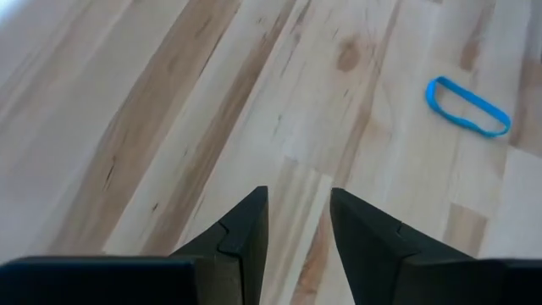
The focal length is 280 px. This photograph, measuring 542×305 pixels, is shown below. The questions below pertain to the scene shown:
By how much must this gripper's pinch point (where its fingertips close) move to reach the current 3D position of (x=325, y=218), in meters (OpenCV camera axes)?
(0.029, 0.028, 0.095)

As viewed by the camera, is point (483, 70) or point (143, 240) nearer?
point (143, 240)

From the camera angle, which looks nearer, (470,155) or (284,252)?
(284,252)

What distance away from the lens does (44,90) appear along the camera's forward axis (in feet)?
0.694

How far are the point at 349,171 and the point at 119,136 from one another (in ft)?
0.586

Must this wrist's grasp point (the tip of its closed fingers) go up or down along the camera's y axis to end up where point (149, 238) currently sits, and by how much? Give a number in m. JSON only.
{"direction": "down", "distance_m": 0.039}

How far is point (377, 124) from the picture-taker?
22.9 cm

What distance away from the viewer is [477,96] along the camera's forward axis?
9.66 inches

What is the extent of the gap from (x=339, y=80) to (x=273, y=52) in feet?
0.202

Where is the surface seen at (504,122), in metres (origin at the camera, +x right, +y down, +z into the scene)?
(0.201, -0.028, 0.235)

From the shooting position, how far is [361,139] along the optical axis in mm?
224

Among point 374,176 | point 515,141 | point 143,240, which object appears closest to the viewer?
point 143,240

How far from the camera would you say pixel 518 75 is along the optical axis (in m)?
0.256

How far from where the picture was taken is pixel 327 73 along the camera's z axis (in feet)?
0.781

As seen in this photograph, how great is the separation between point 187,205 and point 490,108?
0.267m

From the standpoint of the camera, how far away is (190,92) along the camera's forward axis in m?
0.222

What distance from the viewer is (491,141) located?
0.234 meters

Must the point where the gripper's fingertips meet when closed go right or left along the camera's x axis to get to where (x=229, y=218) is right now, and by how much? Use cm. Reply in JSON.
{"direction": "left", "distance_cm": 2.2}

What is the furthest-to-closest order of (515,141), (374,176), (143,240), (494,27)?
(494,27)
(515,141)
(374,176)
(143,240)

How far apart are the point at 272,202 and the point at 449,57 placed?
0.215 m

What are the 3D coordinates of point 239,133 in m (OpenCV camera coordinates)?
(-0.026, -0.017, 0.216)

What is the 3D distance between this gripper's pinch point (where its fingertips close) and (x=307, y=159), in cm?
10.9

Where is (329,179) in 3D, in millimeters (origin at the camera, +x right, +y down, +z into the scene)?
(44, 19, 213)

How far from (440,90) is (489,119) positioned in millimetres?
49

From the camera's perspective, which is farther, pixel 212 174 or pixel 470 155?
pixel 470 155

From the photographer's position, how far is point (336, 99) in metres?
0.232

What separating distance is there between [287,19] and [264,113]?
97 mm
